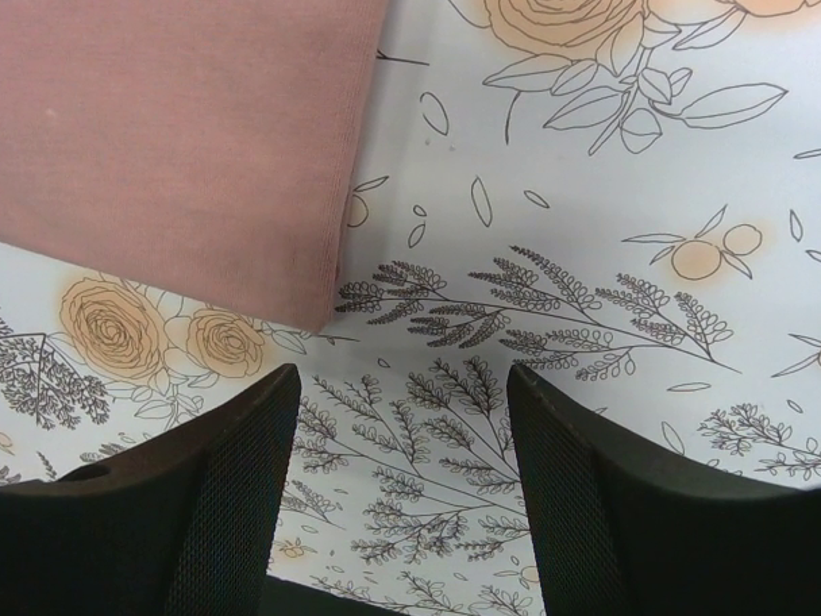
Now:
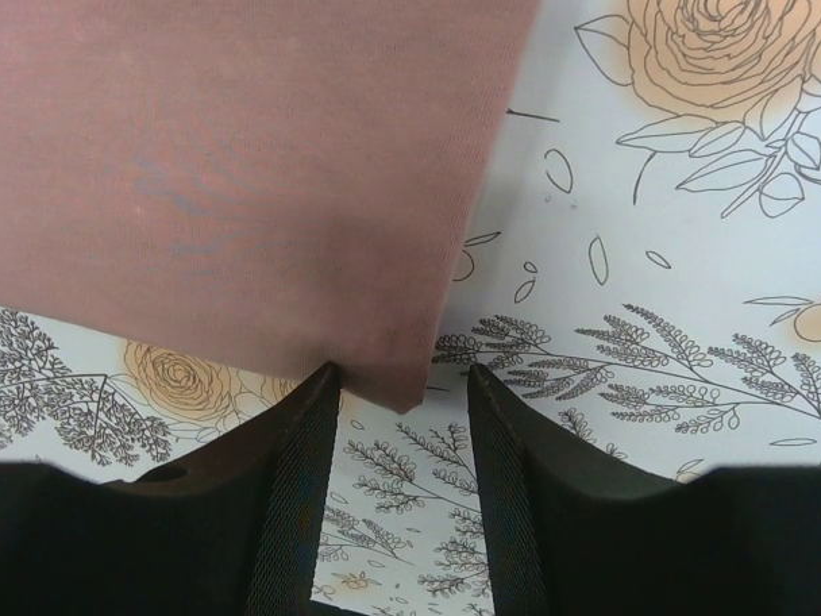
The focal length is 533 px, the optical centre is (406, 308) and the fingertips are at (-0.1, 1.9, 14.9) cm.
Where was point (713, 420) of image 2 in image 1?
[610, 366]
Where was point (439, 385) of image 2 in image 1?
[349, 335]
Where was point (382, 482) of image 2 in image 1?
[307, 440]
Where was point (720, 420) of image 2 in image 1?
[617, 366]
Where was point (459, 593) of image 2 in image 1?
[392, 560]
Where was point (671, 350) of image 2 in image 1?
[561, 292]
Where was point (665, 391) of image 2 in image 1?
[560, 335]
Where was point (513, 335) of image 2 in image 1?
[412, 281]
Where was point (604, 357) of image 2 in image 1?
[499, 301]
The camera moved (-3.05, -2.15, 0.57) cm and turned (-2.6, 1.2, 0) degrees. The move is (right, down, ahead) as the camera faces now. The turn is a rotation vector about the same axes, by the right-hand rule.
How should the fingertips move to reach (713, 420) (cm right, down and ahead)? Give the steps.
In image 1: (610, 366)
Lens distortion: small
Corrected for the turn = (610, 366) rotated by (2.6, -1.2, 0) degrees = (597, 341)
Disparity in x = 597 - 713 = -116 px
Pixels from centre = 597 - 406 = 191 px
Depth = (focal length · move right - pixels from centre · move ahead) / disparity = (533 · (-3.05) - 191 · 0.57) / (-116) = (-1625.65 - 108.87) / (-116) = -1734.52 / (-116) = 15.0 cm
Right of the camera ≈ 8.8 cm
Down from the camera ≈ 3.2 cm
Offset = (right, down, depth) - fingertips = (8.8, 3.2, 15.0) - (-0.1, 1.9, 14.9) = (8.9, 1.3, 0.1) cm
If I closed now, would that point be between the fingertips? no
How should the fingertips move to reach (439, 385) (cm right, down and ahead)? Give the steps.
In image 1: (349, 335)
Lens distortion: small
Corrected for the turn = (349, 335) rotated by (2.6, -1.2, 0) degrees = (338, 311)
Disparity in x = 338 - 439 = -101 px
Pixels from centre = 338 - 406 = -68 px
Depth = (focal length · move right - pixels from centre · move ahead) / disparity = (533 · (-3.05) - (-68) · 0.57) / (-101) = (-1625.65 - (-38.76)) / (-101) = -1586.89 / (-101) = 15.7 cm
Right of the camera = (x - centre x) · depth / focal length = (439 - 406) · 15.7 / 533 = 1.0 cm
Down from the camera = (y - centre y) · depth / focal length = (385 - 308) · 15.7 / 533 = 2.3 cm
Offset = (right, down, depth) - fingertips = (1.0, 2.3, 15.7) - (-0.1, 1.9, 14.9) = (1.1, 0.4, 0.8) cm
If I closed now, would that point be between the fingertips? yes
